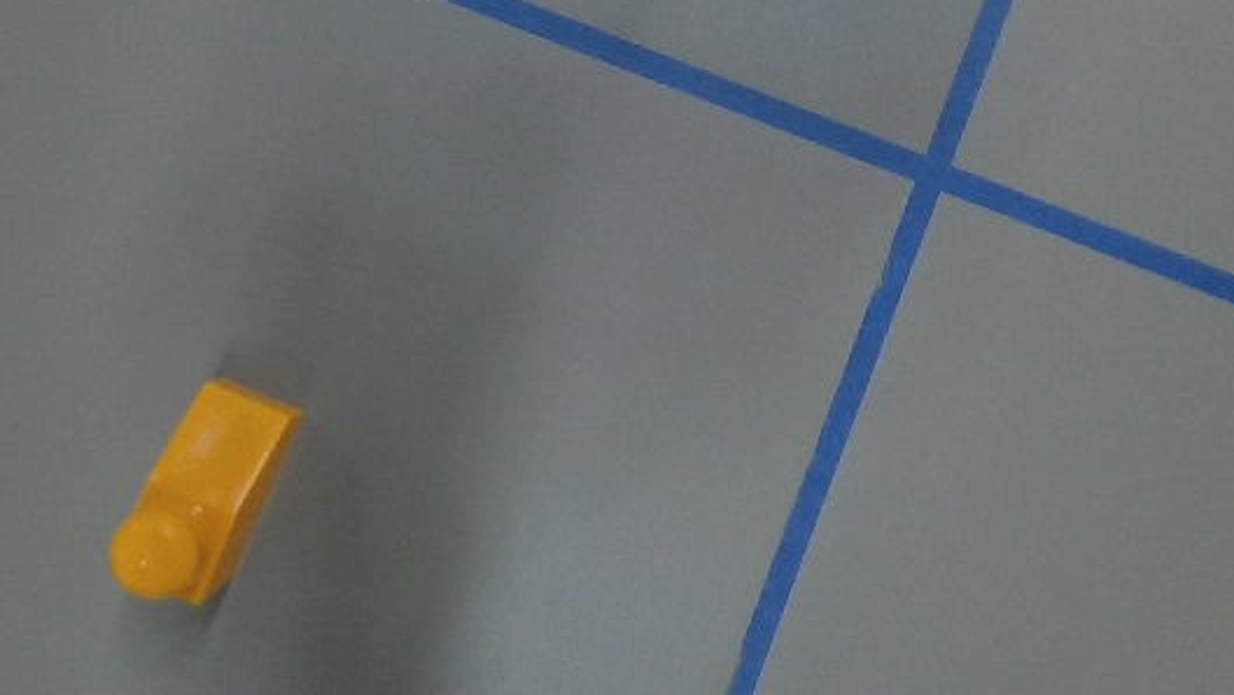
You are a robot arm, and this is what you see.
the orange block at (204, 490) depth from viewpoint: 35.5 cm
the orange block at (204, 490) physical width: 3.7 cm
the orange block at (204, 490) length: 7.1 cm
